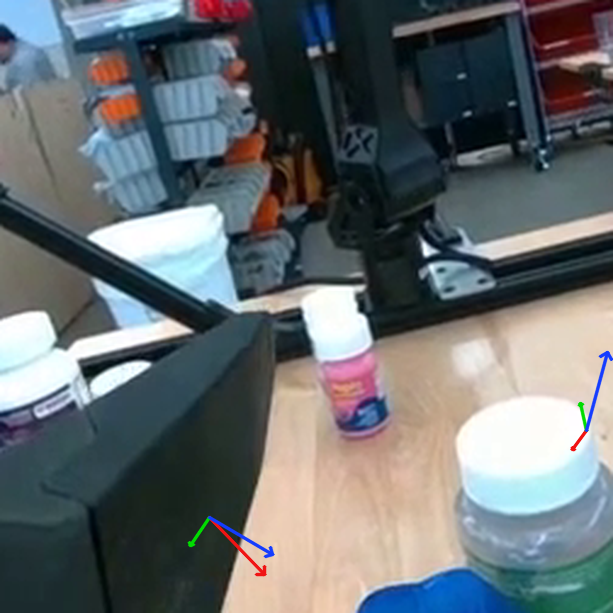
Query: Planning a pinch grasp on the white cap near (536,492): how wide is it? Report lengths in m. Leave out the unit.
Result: 0.05
